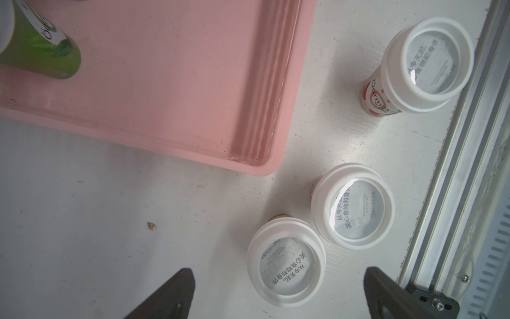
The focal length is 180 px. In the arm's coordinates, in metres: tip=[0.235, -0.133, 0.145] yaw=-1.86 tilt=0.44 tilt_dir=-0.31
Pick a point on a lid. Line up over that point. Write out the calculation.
Lid: pixel (285, 248)
Where the gripper would land: (268, 227)
Offset right in the image ≈ 0.016 m
Offset up in the image ≈ -0.017 m
Image right, in the arm's axes = (cos(yaw), sin(yaw)) = (cos(-1.86), sin(-1.86)) = (-0.285, -0.958)
Image up, in the arm's axes = (-sin(yaw), cos(yaw)) = (0.958, -0.285)
Move = offset right × image right + offset up × image up = 0.016 × (-0.285, -0.958) + (-0.017) × (0.958, -0.285) = (-0.021, -0.010) m
Target = tip + move = (0.235, -0.133) + (-0.021, -0.010) = (0.214, -0.143) m
Length of the move = √((-0.021)² + (-0.010)²) = 0.023 m
Lined up before the move (within 0.02 m)? 0.023 ≥ 0.02, so no
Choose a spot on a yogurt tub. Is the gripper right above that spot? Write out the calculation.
Yogurt tub: pixel (422, 73)
Where the gripper would land: (268, 227)
Offset right in the image ≈ 0.131 m
Offset up in the image ≈ 0.125 m
Image right, in the arm's axes = (cos(yaw), sin(yaw)) = (cos(-1.86), sin(-1.86)) = (-0.285, -0.958)
Image up, in the arm's axes = (-sin(yaw), cos(yaw)) = (0.958, -0.285)
Move = offset right × image right + offset up × image up = 0.131 × (-0.285, -0.958) + 0.125 × (0.958, -0.285) = (0.082, -0.161) m
Target = tip + move = (0.235, -0.133) + (0.082, -0.161) = (0.317, -0.294) m
Length of the move = √(0.082² + (-0.161)²) = 0.181 m
Lined up (within 0.02 m)? 0.181 ≥ 0.02, so no
